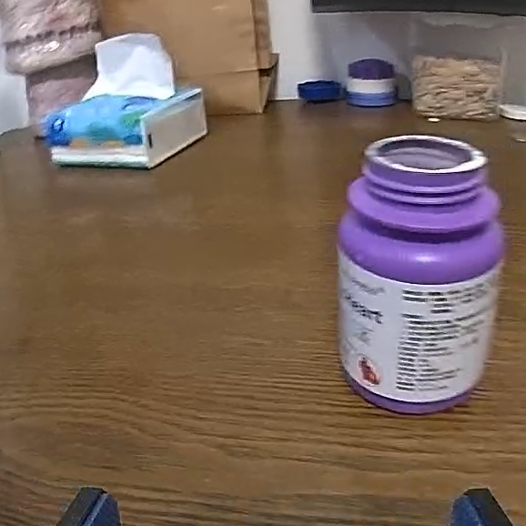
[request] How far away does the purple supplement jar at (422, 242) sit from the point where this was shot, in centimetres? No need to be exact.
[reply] 18 centimetres
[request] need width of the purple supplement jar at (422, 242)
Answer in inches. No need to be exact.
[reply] 2 inches
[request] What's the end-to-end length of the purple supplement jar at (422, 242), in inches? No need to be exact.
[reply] 4 inches
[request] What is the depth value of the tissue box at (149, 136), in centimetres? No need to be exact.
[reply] 47 centimetres
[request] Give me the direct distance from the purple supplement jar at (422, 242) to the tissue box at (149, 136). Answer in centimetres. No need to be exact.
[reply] 36 centimetres
